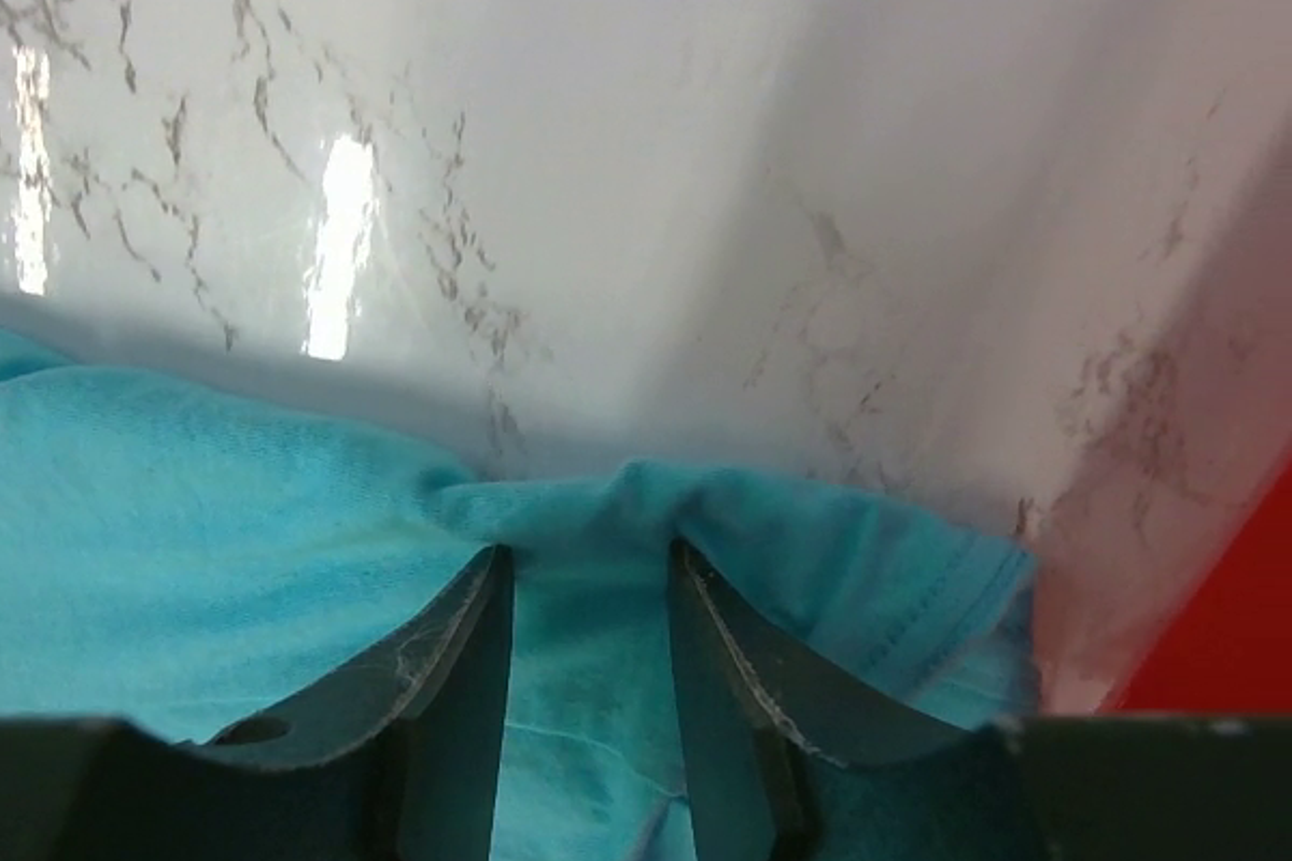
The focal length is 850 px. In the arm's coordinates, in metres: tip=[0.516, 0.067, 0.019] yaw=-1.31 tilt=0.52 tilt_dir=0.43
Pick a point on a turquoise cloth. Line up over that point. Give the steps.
Turquoise cloth: at (151, 547)
Spot straight below the gripper: (588, 569)
Error right in the picture ~ -0.080 m
Error up in the picture ~ 0.003 m
Picture right, in the arm's axes = (cos(yaw), sin(yaw)) = (cos(-1.31), sin(-1.31)) = (0.258, -0.966)
Picture up, in the arm's axes = (-sin(yaw), cos(yaw)) = (0.966, 0.258)
Move = error right * picture right + error up * picture up = -0.080 * (0.258, -0.966) + 0.003 * (0.966, 0.258) = (-0.018, 0.078) m
Goal = tip + move = (0.516, 0.067) + (-0.018, 0.078) = (0.498, 0.145) m
Length of the move = sqrt((-0.018)**2 + 0.078**2) = 0.080 m
Lined up to begin with (within 0.02 m)? 0.080 >= 0.02, so no
